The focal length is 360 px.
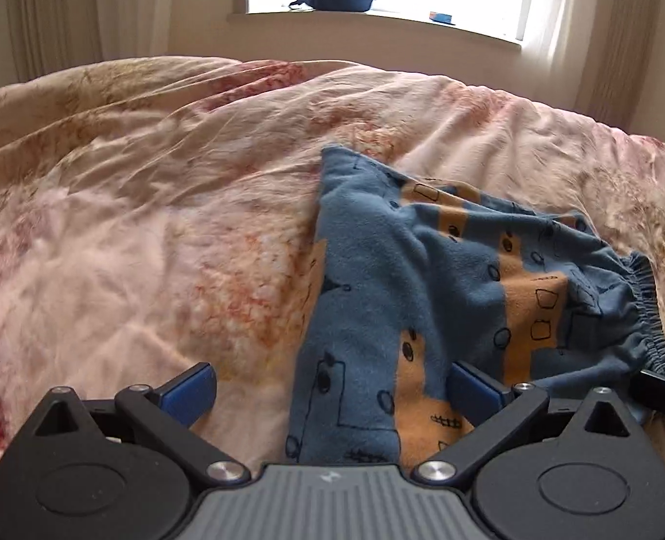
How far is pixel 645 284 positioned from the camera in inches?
6.41

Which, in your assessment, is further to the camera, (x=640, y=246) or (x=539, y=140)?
(x=539, y=140)

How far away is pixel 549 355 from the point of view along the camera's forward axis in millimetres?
154

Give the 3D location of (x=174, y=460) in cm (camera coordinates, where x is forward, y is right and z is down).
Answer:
(6.4, -3.4, 4.1)

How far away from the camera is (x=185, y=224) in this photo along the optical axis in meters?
0.23

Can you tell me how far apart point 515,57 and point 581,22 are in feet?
1.30

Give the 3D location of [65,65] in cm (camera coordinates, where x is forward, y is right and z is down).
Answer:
(121.4, -133.2, -104.5)

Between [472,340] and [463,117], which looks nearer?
[472,340]

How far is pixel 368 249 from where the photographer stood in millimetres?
165

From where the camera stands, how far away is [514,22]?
1.35m

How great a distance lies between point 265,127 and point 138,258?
0.543 feet

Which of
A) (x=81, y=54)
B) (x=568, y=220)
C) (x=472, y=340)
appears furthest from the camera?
(x=81, y=54)

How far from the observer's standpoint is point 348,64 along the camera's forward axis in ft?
1.41

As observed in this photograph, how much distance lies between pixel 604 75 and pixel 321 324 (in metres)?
1.79

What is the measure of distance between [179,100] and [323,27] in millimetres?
1334

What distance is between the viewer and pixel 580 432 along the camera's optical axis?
0.205 ft

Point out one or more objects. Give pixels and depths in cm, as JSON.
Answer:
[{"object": "rumpled pink flowered bedcover", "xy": [134, 215], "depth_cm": 23.6}]

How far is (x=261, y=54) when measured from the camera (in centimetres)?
139.4
